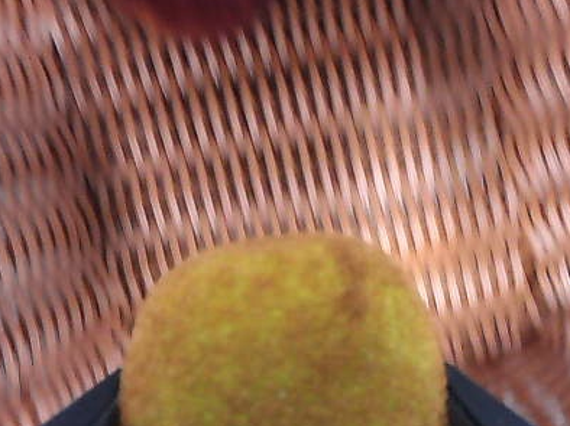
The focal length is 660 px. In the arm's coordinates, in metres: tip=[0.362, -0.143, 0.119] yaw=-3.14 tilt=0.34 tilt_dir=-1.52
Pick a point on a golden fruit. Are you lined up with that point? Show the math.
Golden fruit: pixel (285, 403)
Going straight down, the gripper lands at: (289, 385)
Gap right in the picture ≈ 0.000 m
Gap up in the picture ≈ 0.005 m (as if seen from straight overhead; perspective puts the point's pixel below the landing spot)
Picture right, in the arm's axes = (cos(yaw), sin(yaw)) = (cos(-3.14), sin(-3.14)) = (-1.000, -0.002)
Picture up, in the arm's axes = (-sin(yaw), cos(yaw)) = (0.002, -1.000)
Move = gap right × picture right + gap up × picture up = 0.000 × (-1.000, -0.002) + 0.005 × (0.002, -1.000) = (0.000, -0.005) m
Target = tip + move = (0.362, -0.143) + (0.000, -0.005) = (0.362, -0.148) m
Distance to move = √(0.000² + (-0.005)²) = 0.005 m
Lined up (within 0.02 m)? 0.005 < 0.02, so yes
